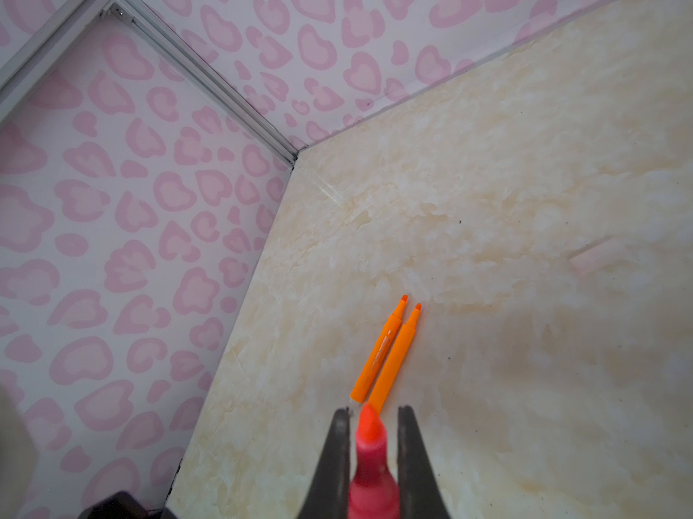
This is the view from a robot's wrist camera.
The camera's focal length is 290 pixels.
Q: The spot at (361,352) vs the spot at (221,392): is the first one nearer the camera?
A: Yes
B: No
A: A
Q: Camera-wise, the spot at (629,312) or the spot at (614,62), which is closer?
A: the spot at (614,62)
B: the spot at (629,312)
A: B
Q: Tell me the distance from the viewpoint to the spot at (590,413).
A: 12.6 cm
B: 42.7 cm
C: 28.4 cm
D: 18.9 cm
A: D
